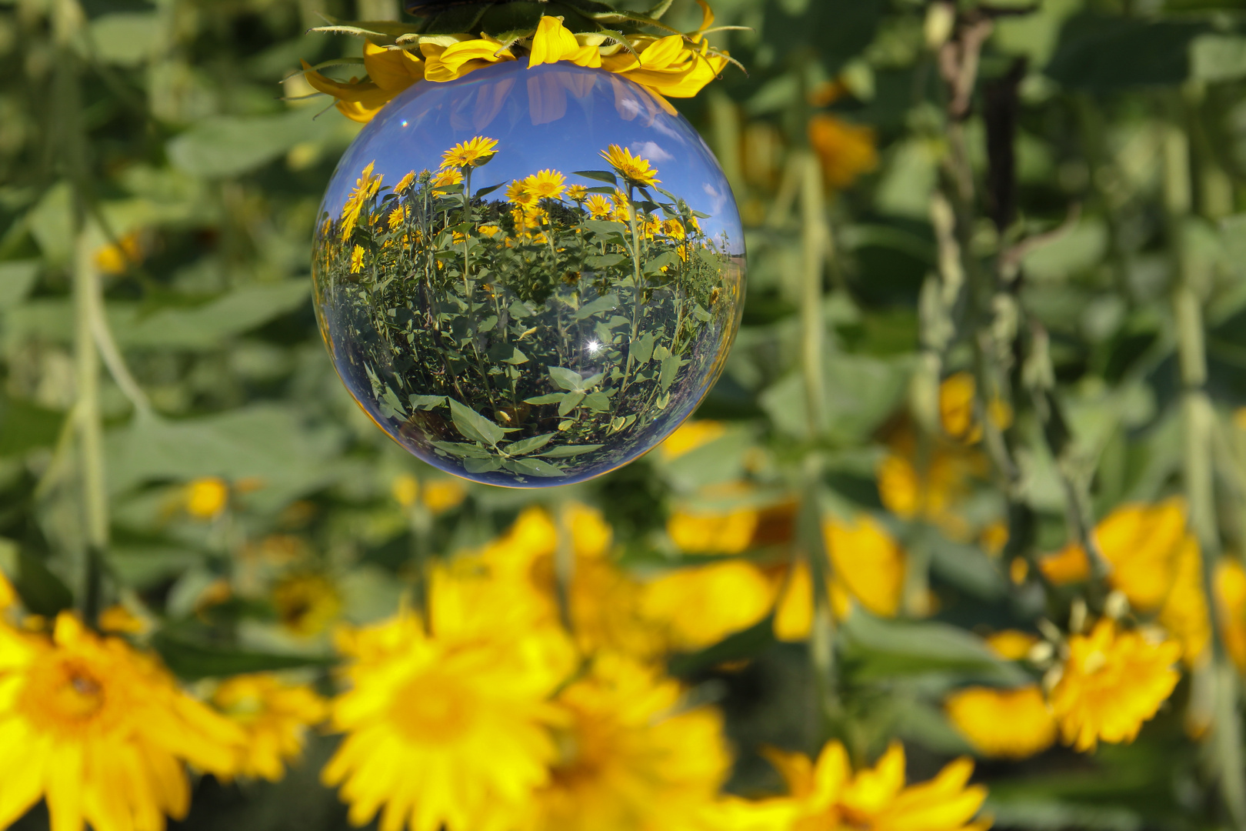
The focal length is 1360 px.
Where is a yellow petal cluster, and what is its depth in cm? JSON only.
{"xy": [542, 48], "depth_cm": 26.5}
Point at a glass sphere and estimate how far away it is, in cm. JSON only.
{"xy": [530, 271], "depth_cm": 27.0}
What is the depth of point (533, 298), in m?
0.272
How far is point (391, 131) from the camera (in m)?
0.279
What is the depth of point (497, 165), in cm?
26.8
